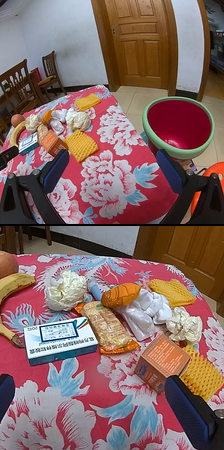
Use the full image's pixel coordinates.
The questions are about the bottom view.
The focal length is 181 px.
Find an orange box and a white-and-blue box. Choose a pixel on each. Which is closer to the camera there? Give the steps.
Orange box: pixel (161, 362), depth ≈ 18.1 cm
White-and-blue box: pixel (60, 343), depth ≈ 21.7 cm
Compare the depths: 18.1 < 21.7
Answer: orange box
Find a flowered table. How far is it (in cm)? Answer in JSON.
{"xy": [63, 438], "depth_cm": 15.6}
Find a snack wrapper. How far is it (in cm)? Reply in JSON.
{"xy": [110, 326], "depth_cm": 24.5}
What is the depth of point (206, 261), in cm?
127.6
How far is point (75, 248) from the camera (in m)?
1.76
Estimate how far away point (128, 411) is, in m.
0.18
